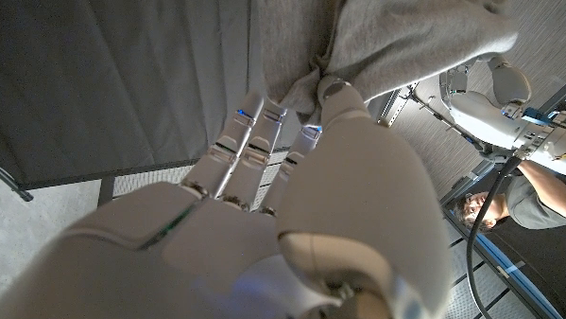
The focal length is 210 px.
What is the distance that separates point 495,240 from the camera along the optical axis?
5.002ft

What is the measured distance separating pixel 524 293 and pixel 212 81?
2297mm

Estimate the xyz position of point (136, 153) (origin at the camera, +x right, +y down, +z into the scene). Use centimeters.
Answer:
(-53.9, -1.9, 77.7)

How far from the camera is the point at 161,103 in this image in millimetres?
690

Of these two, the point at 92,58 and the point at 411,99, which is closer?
the point at 92,58

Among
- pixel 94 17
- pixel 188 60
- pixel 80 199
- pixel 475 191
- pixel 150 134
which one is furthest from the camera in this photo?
pixel 475 191

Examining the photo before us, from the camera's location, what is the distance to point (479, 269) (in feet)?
5.192

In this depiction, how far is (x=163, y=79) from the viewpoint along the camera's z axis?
2.123 ft

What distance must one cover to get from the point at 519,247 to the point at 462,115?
1883 mm

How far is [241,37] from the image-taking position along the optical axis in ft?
2.138

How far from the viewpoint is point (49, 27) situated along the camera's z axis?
0.492 metres

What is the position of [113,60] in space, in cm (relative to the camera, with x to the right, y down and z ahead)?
(-45.7, -24.7, 57.1)

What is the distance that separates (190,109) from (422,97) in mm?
1890

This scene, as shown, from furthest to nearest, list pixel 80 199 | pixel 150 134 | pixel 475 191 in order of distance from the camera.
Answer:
pixel 475 191
pixel 80 199
pixel 150 134

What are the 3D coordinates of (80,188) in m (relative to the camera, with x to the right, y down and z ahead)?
(-1.138, 0.153, 1.189)

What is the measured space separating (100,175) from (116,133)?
194mm

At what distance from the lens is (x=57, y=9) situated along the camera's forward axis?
1.568 ft

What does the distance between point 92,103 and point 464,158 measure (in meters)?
2.336

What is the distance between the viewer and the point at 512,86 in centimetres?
31.3

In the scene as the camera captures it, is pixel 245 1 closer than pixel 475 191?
Yes

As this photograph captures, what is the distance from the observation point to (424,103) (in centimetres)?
174.1

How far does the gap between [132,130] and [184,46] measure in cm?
32.3
